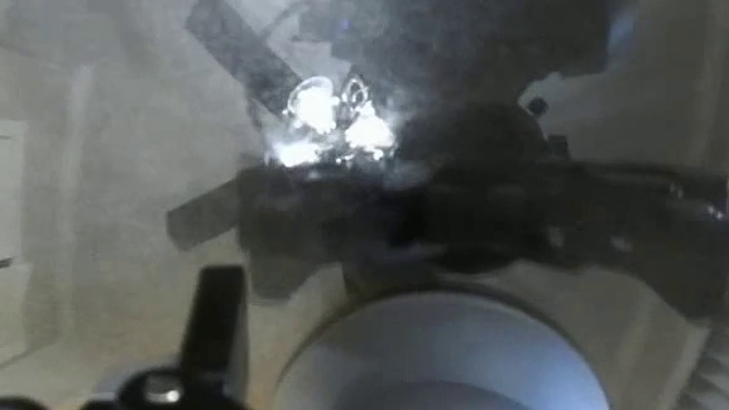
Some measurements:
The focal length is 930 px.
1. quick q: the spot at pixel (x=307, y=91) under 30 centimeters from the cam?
Yes.
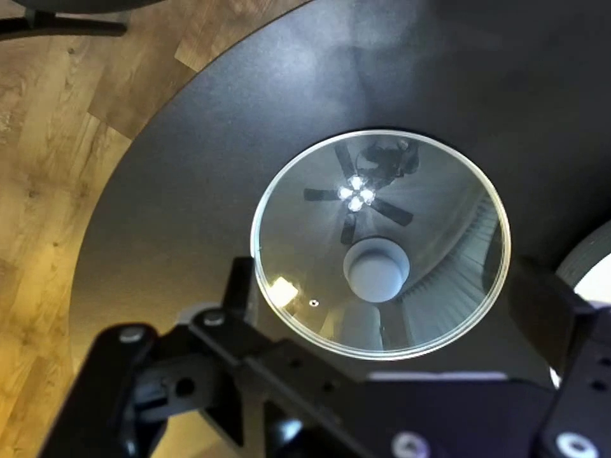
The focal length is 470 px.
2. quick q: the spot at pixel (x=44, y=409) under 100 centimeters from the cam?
No.
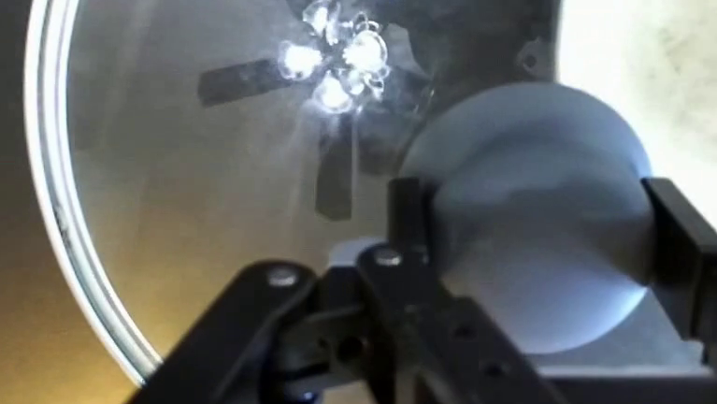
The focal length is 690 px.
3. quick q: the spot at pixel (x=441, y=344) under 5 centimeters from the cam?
No.
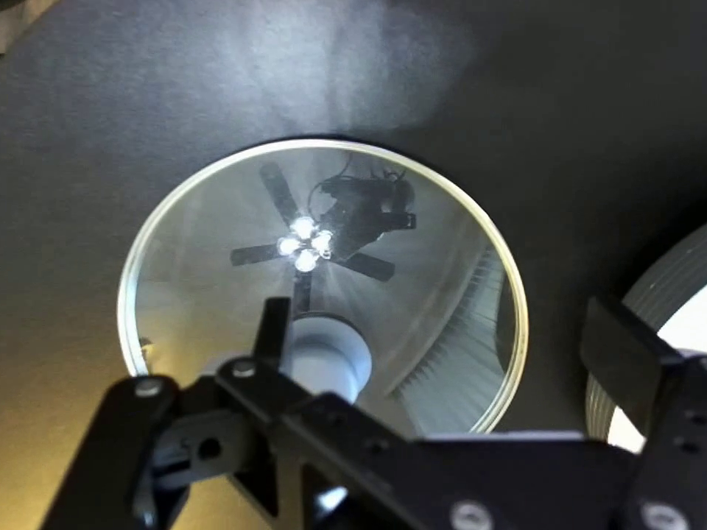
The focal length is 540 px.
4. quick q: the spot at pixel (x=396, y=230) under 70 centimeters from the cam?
Yes.
